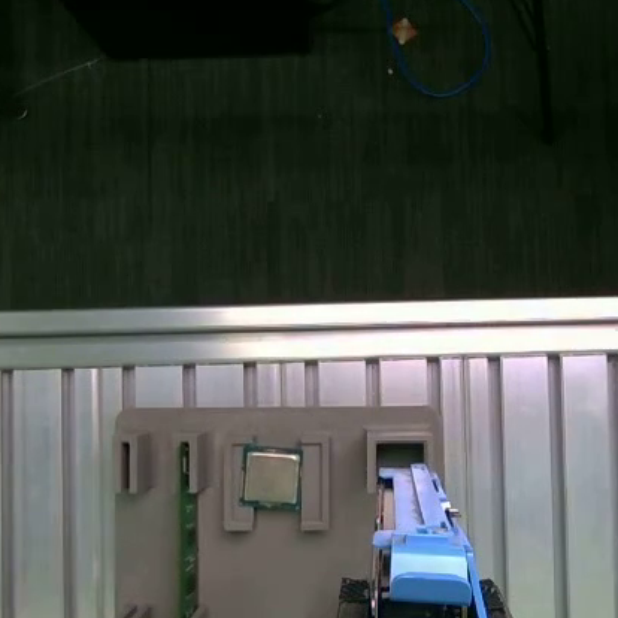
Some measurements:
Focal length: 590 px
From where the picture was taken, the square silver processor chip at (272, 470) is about 14.4 in away.
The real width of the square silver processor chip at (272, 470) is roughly 1.3 in.
